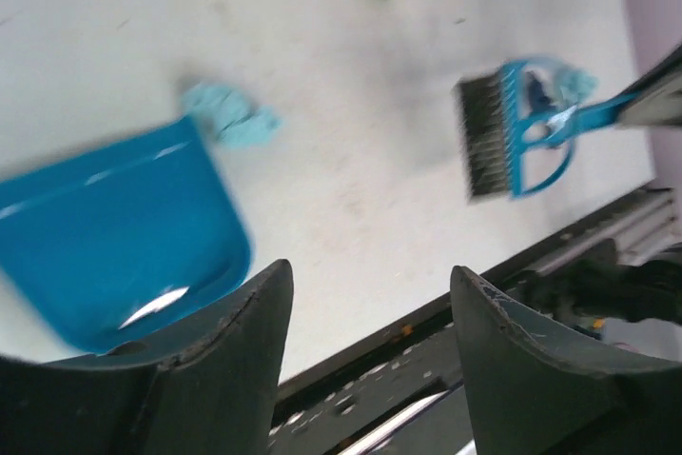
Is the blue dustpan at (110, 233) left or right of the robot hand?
I'm going with left.
